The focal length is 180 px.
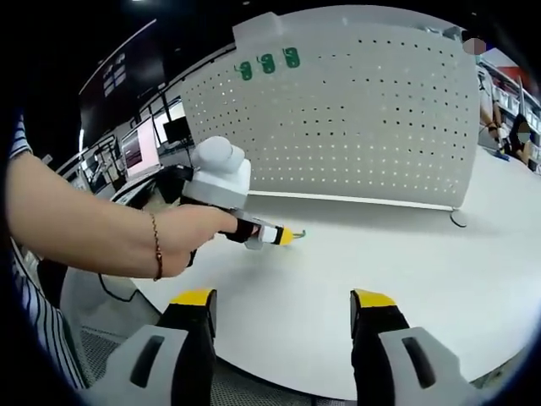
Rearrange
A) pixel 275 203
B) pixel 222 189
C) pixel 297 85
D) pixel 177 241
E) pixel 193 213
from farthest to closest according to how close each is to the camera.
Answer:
pixel 275 203 > pixel 297 85 > pixel 222 189 > pixel 193 213 > pixel 177 241

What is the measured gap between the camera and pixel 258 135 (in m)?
0.379

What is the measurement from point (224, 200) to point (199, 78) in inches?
15.01

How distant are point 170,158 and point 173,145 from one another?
0.345 metres

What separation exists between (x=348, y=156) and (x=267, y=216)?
21.5 cm

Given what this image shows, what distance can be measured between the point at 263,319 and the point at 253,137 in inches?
14.27

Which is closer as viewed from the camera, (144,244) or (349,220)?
(144,244)

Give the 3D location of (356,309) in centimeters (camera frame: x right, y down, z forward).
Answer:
(4.2, 5.7, 8.3)

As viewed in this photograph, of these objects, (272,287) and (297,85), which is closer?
(272,287)

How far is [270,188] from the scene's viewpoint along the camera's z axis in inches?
18.05

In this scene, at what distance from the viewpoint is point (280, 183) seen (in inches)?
17.14

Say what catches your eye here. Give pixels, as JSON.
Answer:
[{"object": "thin bracelet", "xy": [157, 246]}]

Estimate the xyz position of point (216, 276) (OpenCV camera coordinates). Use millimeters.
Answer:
(-112, 119, 282)

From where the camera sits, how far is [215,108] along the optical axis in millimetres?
374

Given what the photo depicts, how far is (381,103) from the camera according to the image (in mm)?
236

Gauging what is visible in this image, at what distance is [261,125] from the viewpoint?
359mm

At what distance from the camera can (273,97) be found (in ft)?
1.015

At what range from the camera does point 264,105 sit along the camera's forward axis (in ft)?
1.075
